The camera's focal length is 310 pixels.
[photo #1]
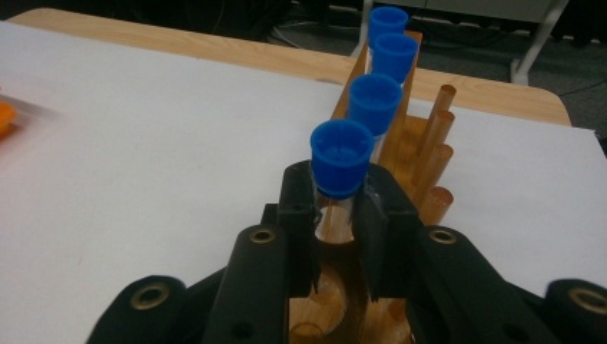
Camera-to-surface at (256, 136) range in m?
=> approximately 0.272 m
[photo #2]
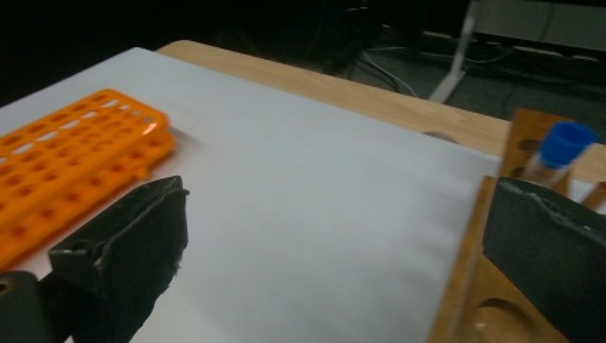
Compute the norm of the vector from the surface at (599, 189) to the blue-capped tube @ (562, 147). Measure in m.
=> approximately 0.079 m
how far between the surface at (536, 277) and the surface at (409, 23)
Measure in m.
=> approximately 1.786 m
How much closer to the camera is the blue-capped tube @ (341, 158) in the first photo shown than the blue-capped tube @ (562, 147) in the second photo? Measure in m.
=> 0.067 m
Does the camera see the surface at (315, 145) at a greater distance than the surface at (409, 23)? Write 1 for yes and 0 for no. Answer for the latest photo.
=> 0
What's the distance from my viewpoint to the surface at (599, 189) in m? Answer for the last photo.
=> approximately 0.183 m
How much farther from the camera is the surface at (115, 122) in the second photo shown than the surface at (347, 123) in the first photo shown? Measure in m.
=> 0.246 m
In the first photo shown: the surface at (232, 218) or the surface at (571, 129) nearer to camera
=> the surface at (232, 218)
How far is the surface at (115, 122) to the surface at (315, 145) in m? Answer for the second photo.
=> approximately 0.208 m
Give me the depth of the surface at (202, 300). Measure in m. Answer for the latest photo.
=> approximately 0.225 m
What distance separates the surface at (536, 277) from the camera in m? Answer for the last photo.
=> approximately 0.071 m
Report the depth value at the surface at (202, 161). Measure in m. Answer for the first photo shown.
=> approximately 0.253 m
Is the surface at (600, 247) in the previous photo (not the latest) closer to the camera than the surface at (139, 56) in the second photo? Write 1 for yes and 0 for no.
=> 1
